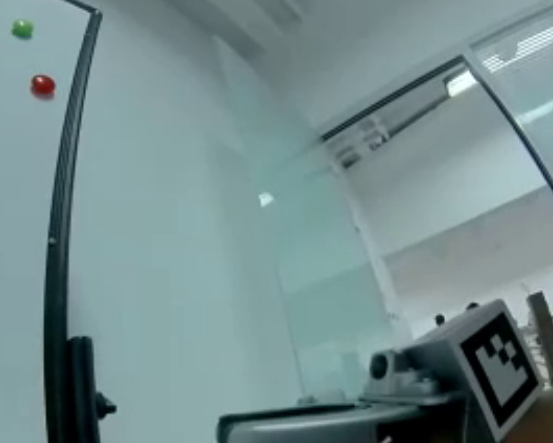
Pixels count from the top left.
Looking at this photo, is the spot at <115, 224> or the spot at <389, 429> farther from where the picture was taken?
Comparing the spot at <115, 224> with the spot at <389, 429>, the object at greater depth is the spot at <115, 224>.
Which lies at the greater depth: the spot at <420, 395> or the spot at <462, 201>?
Depth comparison of the spot at <420, 395> and the spot at <462, 201>: the farther is the spot at <462, 201>.
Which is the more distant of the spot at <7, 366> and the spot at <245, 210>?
When the spot at <7, 366> and the spot at <245, 210> are compared by camera distance, the farther is the spot at <245, 210>.
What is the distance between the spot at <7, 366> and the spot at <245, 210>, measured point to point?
Between the spot at <7, 366> and the spot at <245, 210>, the distance is 41.2 inches.
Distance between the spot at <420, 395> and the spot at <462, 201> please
The straight-line distance between the spot at <420, 395> and the spot at <462, 201> is 126.3 inches.
